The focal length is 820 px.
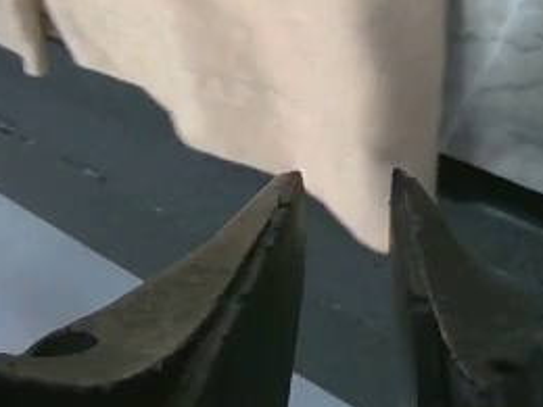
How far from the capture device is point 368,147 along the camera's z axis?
0.543 ft

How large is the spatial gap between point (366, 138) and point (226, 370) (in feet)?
0.27

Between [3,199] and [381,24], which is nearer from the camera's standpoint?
[381,24]

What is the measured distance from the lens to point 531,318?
86 mm

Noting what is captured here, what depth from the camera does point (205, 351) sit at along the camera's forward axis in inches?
3.26

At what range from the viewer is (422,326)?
90 millimetres

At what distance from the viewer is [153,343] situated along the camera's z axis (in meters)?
0.08

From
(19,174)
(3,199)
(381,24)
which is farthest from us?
(3,199)

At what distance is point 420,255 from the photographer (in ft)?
0.34

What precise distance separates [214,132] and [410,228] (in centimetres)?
10.0

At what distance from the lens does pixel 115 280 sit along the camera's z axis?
355 mm

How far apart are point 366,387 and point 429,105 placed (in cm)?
12.9

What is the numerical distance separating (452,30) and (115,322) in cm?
8.9

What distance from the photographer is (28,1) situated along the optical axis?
237 millimetres

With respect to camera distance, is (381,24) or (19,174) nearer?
(381,24)

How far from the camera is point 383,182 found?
17.0 centimetres

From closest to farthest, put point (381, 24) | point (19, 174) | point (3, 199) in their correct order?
point (381, 24) < point (19, 174) < point (3, 199)

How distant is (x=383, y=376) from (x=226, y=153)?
8.7 centimetres

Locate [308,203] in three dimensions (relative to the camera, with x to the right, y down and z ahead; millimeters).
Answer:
(10, 0, 214)

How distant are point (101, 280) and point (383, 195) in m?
0.22

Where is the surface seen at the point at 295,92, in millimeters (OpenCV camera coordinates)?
(5, -24, 181)

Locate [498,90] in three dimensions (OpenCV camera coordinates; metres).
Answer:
(0.042, -0.021, 0.148)
